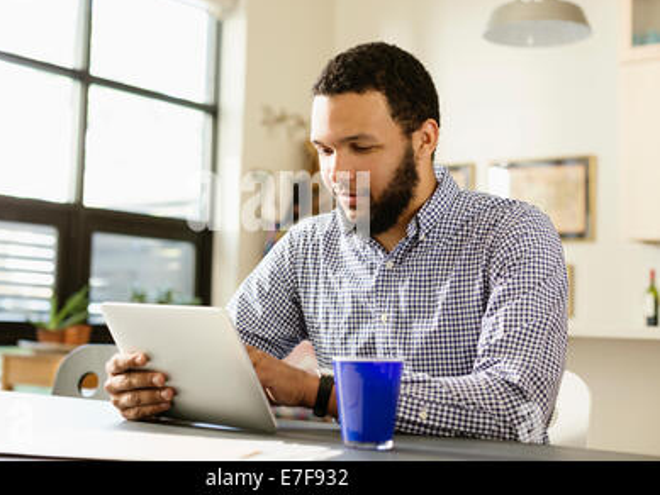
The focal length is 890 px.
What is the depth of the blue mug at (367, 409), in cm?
99.5
